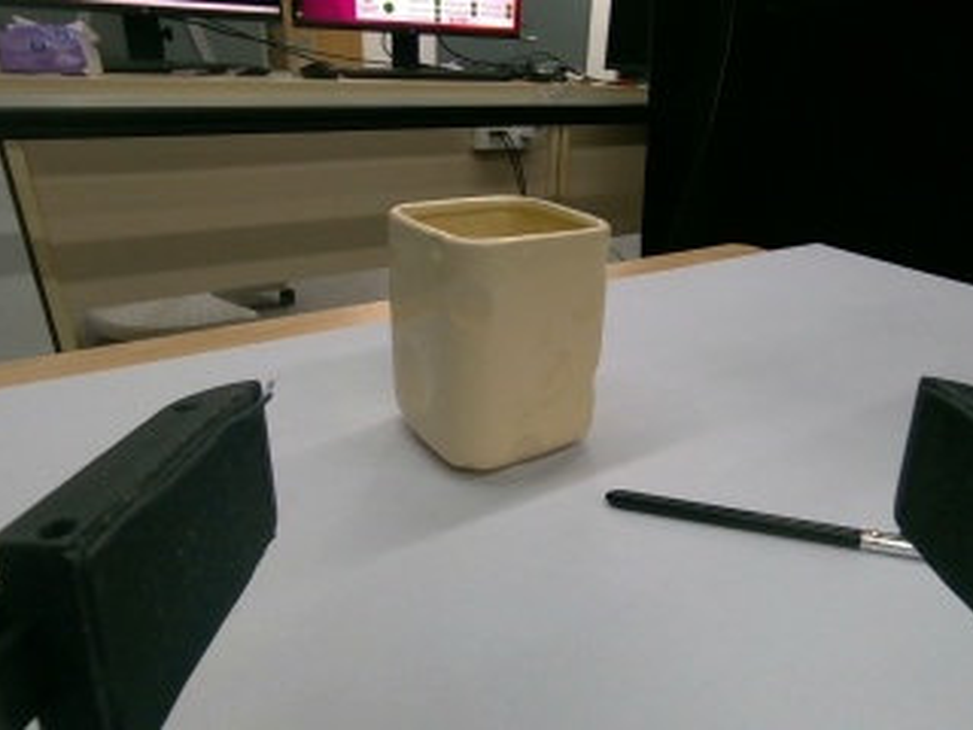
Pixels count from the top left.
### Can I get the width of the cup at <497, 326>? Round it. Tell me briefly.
Probably around 9 centimetres.

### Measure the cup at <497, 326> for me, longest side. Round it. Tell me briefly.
It comes to about 14 centimetres.

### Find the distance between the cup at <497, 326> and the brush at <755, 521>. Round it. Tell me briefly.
roughly 13 centimetres

